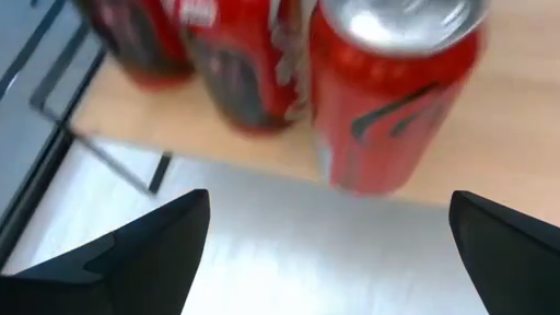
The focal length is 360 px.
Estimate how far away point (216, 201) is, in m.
0.378
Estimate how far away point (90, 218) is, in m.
0.382
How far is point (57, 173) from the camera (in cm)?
41.2
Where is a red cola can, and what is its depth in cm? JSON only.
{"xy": [397, 33], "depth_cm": 11.6}
